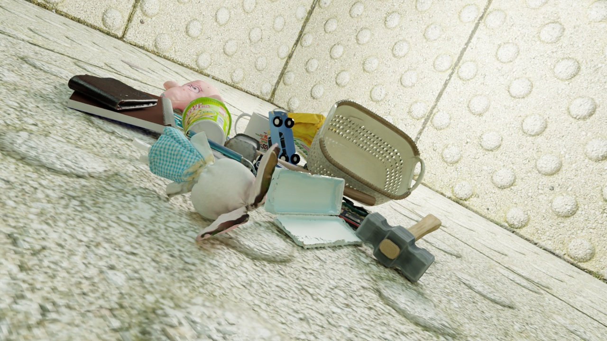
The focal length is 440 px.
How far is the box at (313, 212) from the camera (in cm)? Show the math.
Edges: (276, 167), (361, 243)
True size ≈ 17.5 cm
Size in the image = √((361 − 276)² + (243 − 167)²) = 114 px
Depth = focal length × true size / size in the image = 440 × 17.5 / 114 = 67.5 cm
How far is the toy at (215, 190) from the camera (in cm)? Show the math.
Edges: (134, 144), (276, 144)
True size ≈ 17.0 cm
Size in the image = 276 − 134 = 142 px
Depth = focal length × true size / size in the image = 440 × 17.0 / 142 = 52.7 cm
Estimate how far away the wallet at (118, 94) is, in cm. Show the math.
Edges: (75, 75), (145, 107)
True size ≈ 13.4 cm
Size in the image = √((145 − 75)² + (107 − 75)²) = 77 px
Depth = focal length × true size / size in the image = 440 × 13.4 / 77 = 76.6 cm
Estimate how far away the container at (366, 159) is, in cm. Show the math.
Edges: (318, 130), (416, 188)
True size ≈ 25.4 cm
Size in the image = √((416 − 318)² + (188 − 130)²) = 114 px
Depth = focal length × true size / size in the image = 440 × 25.4 / 114 = 98.0 cm
